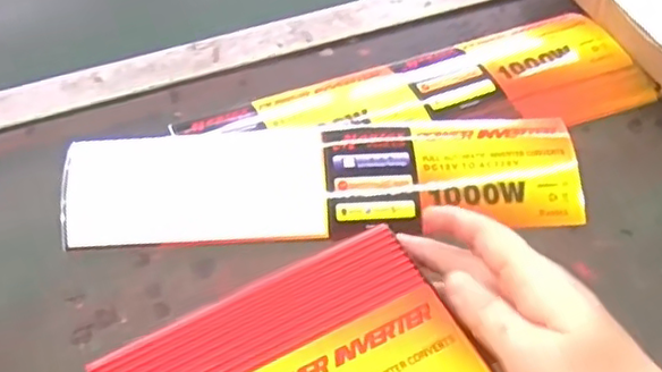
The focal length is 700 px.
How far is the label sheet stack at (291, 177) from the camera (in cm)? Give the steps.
Edge pixels: (62, 197), (579, 170)
True size: about 34.8 cm
Size in pixels = sqrt((579 - 62)^2 + (197 - 170)^2) = 518 px
Depth = focal length * true size / size in pixels = 700 * 34.8 / 518 = 47.0 cm
